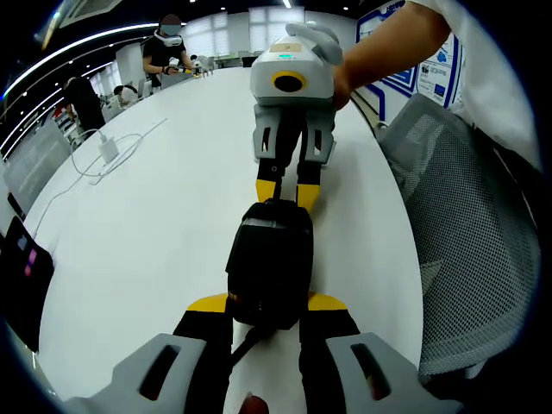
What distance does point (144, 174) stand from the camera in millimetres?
264

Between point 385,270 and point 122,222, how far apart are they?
0.341 metres

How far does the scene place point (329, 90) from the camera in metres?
0.126

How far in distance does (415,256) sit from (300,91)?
0.223m

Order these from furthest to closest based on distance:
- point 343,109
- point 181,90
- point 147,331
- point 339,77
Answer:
1. point 181,90
2. point 343,109
3. point 339,77
4. point 147,331

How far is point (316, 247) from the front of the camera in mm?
181

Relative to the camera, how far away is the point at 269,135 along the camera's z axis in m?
0.179

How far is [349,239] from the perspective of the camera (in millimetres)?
187

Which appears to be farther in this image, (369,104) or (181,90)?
(369,104)

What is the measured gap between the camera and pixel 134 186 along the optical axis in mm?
245

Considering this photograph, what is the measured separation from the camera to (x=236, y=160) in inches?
10.89

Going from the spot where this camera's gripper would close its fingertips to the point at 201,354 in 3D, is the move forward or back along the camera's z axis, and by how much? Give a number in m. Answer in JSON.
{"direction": "back", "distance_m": 0.067}

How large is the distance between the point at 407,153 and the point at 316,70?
287mm

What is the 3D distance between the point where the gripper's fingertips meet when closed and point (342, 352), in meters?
0.071

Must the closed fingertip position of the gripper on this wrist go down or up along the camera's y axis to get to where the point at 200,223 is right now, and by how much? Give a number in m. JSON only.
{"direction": "up", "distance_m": 0.043}

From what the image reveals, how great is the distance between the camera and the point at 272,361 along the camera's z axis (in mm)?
110

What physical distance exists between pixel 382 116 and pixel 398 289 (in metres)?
3.073

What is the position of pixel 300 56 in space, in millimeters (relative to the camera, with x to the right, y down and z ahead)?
(22, -115, 99)

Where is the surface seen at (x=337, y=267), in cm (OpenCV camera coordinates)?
(6.6, 5.7, 16.6)

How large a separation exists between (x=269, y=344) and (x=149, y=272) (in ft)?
0.464

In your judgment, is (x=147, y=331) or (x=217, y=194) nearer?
(x=147, y=331)

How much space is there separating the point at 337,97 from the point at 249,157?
16.2 centimetres

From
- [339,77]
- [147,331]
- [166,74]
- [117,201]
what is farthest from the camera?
[166,74]

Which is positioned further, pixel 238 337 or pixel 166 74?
pixel 166 74

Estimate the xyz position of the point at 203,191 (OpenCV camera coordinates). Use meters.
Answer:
(-0.091, -0.024, 0.233)

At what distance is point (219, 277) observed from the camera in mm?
160

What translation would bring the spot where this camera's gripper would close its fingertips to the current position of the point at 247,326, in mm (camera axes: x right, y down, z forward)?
(-23, 39, 15)
